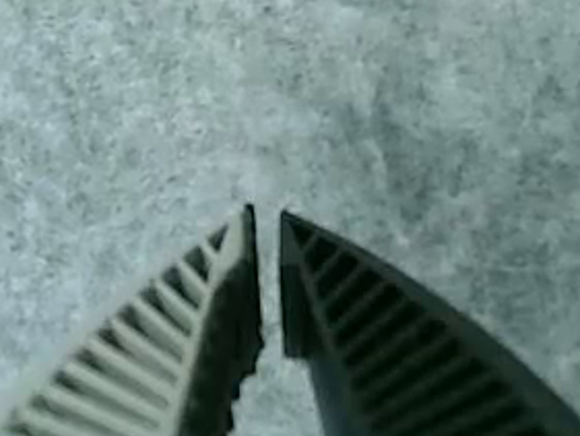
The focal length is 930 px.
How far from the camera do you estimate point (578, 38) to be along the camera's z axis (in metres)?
0.15

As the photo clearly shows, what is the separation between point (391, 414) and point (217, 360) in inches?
0.88

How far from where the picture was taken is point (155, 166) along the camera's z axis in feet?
0.55

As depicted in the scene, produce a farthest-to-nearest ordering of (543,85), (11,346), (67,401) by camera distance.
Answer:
1. (11,346)
2. (543,85)
3. (67,401)

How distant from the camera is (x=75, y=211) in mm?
173

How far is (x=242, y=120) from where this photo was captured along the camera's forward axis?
16.4cm

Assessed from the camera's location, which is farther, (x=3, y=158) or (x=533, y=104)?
(x=3, y=158)

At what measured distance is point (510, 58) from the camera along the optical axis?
0.495 feet

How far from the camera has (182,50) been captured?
167 mm

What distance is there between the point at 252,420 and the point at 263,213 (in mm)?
35

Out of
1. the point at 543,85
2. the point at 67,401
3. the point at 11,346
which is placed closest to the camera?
the point at 67,401

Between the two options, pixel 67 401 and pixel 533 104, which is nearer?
pixel 67 401

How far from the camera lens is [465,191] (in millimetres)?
153

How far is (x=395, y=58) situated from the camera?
0.16m

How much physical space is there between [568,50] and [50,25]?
0.09 meters

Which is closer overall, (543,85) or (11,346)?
(543,85)

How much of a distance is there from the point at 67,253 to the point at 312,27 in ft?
0.20

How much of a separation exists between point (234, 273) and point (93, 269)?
62 millimetres

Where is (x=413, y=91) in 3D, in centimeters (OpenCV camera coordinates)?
(2.1, -2.1, 15.5)

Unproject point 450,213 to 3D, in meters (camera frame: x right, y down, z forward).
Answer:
(0.027, -0.001, 0.154)

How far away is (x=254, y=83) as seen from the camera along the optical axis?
0.16 meters

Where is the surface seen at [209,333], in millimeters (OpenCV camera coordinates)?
(-9, 13, 105)

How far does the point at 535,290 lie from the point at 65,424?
0.09 meters
